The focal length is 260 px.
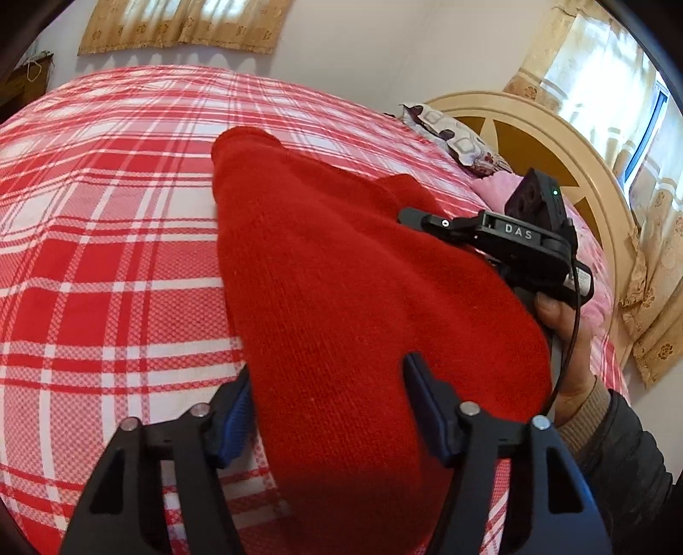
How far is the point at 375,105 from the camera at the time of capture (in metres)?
1.749

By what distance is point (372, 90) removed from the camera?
5.368 feet

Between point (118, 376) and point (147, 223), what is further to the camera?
point (147, 223)

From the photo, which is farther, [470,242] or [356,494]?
[470,242]

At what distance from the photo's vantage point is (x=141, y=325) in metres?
0.103

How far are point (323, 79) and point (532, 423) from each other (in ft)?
7.073

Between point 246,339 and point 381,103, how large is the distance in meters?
2.219

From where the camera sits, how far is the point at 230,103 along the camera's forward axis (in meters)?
0.367

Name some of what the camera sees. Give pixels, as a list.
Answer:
- bed (106, 235)
- sweater (341, 277)

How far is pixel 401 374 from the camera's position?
0.351ft

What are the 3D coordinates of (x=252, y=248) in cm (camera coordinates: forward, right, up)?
(12.1, -4.0, 2.1)

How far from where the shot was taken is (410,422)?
0.302 feet

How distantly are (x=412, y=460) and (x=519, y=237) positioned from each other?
0.156 m

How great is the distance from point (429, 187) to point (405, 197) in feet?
0.764

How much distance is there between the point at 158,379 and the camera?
93mm

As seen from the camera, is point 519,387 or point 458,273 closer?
point 519,387

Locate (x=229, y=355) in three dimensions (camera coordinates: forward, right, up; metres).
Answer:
(0.117, -0.051, -0.031)

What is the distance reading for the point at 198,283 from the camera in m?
0.132
